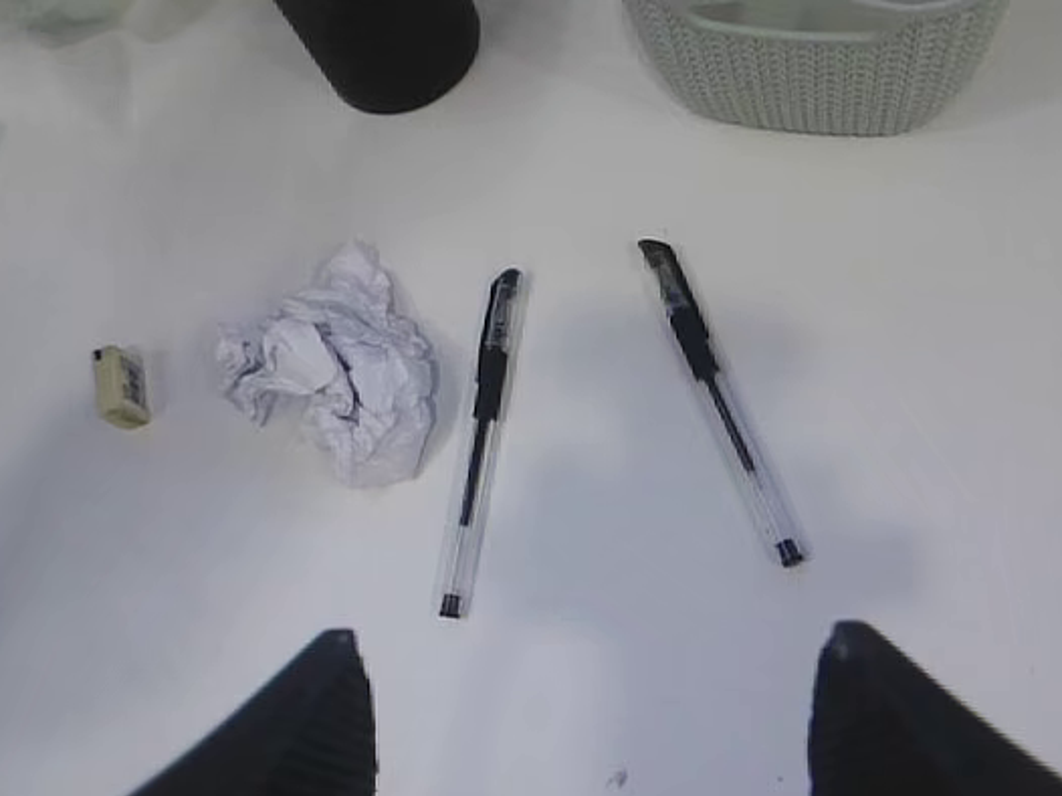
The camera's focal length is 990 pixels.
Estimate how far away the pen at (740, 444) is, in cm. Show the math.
Physical size ≈ 14.9 cm
Opposite edges: (650, 241), (794, 566)
Apparent size = √((794 - 650)² + (566 - 241)²) = 355 px
Depth = focal length × physical size / apparent size = 990 × 14.9 / 355 = 41.6 cm
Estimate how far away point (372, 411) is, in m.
0.395
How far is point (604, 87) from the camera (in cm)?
45.8
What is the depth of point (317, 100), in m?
0.492
